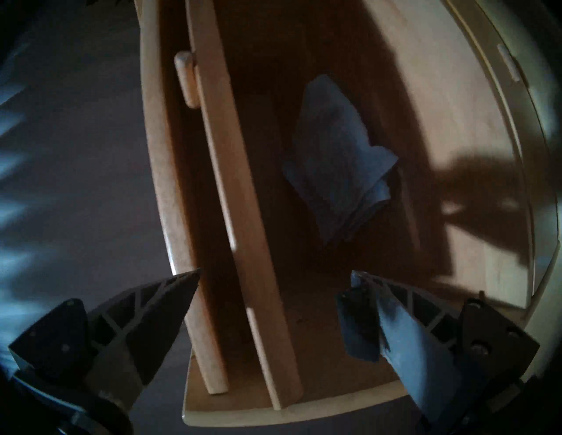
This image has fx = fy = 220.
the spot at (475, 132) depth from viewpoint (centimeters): 12.5
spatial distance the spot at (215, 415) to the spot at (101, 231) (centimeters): 97.8
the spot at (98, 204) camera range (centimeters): 78.8
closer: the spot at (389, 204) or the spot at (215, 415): spot at (215, 415)
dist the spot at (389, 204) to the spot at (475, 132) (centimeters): 10.9
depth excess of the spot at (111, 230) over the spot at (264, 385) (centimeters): 68.4
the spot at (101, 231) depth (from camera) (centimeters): 79.2
